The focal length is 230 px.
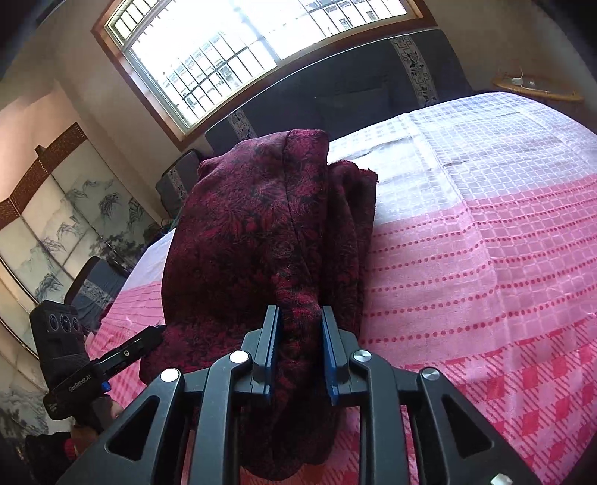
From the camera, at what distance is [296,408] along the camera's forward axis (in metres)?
0.097

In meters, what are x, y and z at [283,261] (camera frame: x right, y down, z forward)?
(-0.008, 0.005, 0.127)

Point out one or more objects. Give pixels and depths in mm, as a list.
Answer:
- pink bedspread [485,261]: 121 mm

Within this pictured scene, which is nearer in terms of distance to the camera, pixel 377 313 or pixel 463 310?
pixel 463 310

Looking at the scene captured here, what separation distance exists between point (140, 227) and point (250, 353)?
7.306 ft

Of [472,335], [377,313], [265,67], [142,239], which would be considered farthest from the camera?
[142,239]

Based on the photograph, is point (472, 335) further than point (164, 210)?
No

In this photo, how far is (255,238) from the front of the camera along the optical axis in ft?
0.468

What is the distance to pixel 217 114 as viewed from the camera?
4.140 ft

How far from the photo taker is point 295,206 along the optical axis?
0.461ft

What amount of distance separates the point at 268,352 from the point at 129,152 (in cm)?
230.4

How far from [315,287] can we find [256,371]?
0.063 meters

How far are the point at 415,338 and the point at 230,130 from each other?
1426mm

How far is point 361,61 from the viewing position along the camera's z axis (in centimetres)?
77.8

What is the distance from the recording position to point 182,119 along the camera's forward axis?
4.834 feet

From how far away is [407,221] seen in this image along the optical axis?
19.4cm

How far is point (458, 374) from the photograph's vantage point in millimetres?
91

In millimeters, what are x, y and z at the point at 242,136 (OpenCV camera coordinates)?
(-325, -693, 1213)
